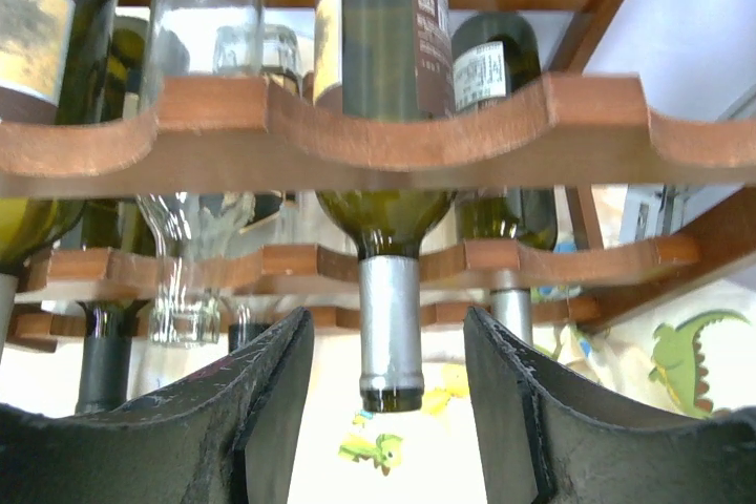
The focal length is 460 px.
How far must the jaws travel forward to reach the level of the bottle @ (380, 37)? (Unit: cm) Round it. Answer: 14 cm
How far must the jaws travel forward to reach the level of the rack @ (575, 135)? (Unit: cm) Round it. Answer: 2 cm
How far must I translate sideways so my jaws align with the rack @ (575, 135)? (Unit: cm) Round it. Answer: 5 cm to the right
